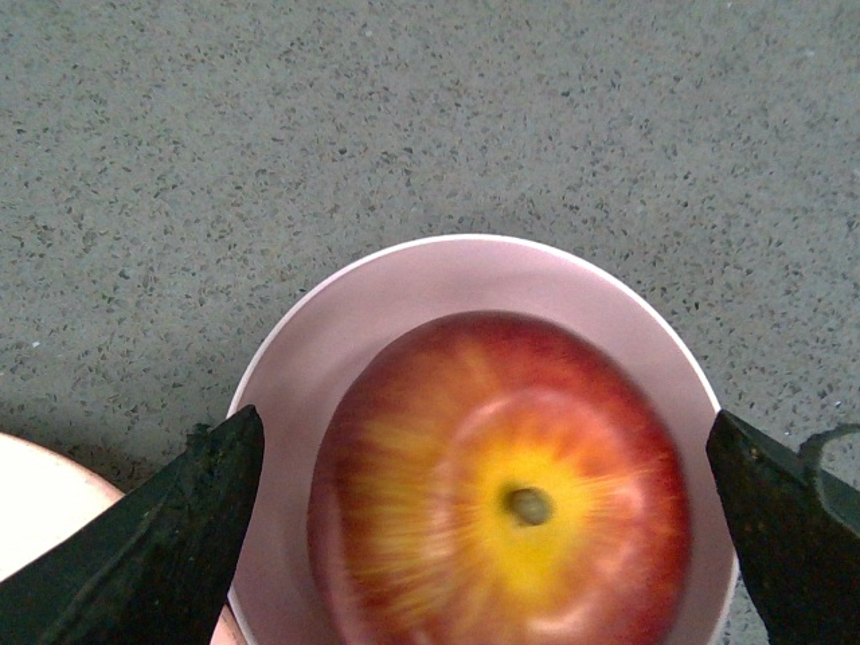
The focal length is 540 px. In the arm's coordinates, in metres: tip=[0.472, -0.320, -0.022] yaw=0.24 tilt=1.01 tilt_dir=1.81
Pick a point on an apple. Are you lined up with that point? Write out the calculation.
Apple: pixel (500, 493)
Where the gripper would land if it went straight down: (483, 428)
Gap right in the picture ≈ 0.002 m
Gap up in the picture ≈ -0.014 m
Picture right, in the arm's axes = (cos(yaw), sin(yaw)) = (cos(0.24), sin(0.24)) = (0.971, 0.238)
Picture up, in the arm's axes = (-sin(yaw), cos(yaw)) = (-0.238, 0.971)
Move = gap right × picture right + gap up × picture up = 0.002 × (0.971, 0.238) + (-0.014) × (-0.238, 0.971) = (0.005, -0.013) m
New position = tip + move = (0.472, -0.320) + (0.005, -0.013) = (0.477, -0.333) m
Length of the move = √(0.005² + (-0.013)²) = 0.014 m
Lined up (within 0.02 m)? 0.014 < 0.02, so yes
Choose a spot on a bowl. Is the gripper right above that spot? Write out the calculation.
Bowl: pixel (419, 281)
Where the gripper would land if it went straight down: (483, 428)
Gap right in the picture ≈ -0.013 m
Gap up in the picture ≈ 0.048 m
Picture right, in the arm's axes = (cos(yaw), sin(yaw)) = (cos(0.24), sin(0.24)) = (0.971, 0.238)
Picture up, in the arm's axes = (-sin(yaw), cos(yaw)) = (-0.238, 0.971)
Move = gap right × picture right + gap up × picture up = -0.013 × (0.971, 0.238) + 0.048 × (-0.238, 0.971) = (-0.024, 0.044) m
New position = tip + move = (0.472, -0.320) + (-0.024, 0.044) = (0.448, -0.276) m
Length of the move = √((-0.024)² + 0.044²) = 0.050 m
Lined up (within 0.02 m)? 0.050 ≥ 0.02, so no
